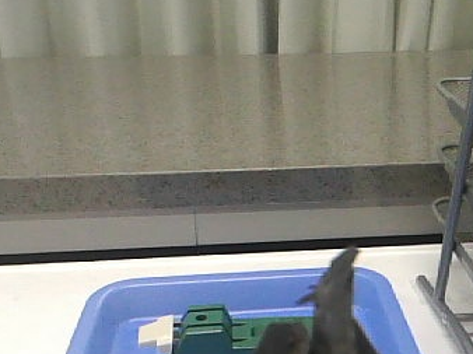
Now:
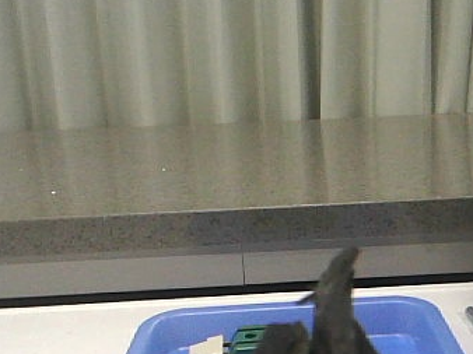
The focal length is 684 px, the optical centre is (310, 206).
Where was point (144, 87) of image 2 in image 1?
[91, 15]
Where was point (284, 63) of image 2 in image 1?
out of view
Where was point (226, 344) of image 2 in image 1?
[176, 325]
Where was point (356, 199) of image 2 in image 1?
[311, 161]
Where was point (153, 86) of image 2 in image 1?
[101, 13]
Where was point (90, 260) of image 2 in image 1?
[35, 221]
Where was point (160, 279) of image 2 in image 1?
[110, 239]
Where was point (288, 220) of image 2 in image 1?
[242, 182]
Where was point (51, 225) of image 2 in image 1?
out of view
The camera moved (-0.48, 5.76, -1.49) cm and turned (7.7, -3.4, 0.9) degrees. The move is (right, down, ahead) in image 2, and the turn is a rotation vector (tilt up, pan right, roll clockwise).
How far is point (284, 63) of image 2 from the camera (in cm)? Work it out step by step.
In image 1: out of view, so can't triangulate
Depth by eye ≈ 125.3 cm
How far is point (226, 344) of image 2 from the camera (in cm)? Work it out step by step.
In image 1: (176, 325)
Lens distortion: small
Without the rotation = (176, 325) rotated by (-7.7, 3.4, -0.9) degrees = (217, 423)
Parallax in y = 423 − 344 = 79 px
Pixels from centre = 423 − 206 = 217 px
Depth = (focal length × move down − pixels from centre × move ahead) ÷ parallax = (684 × 5.76 − 217 × (-1.49)) ÷ 79 = (3939.84 − (-323.33)) ÷ 79 = 4263.17 ÷ 79 = 54.0 cm
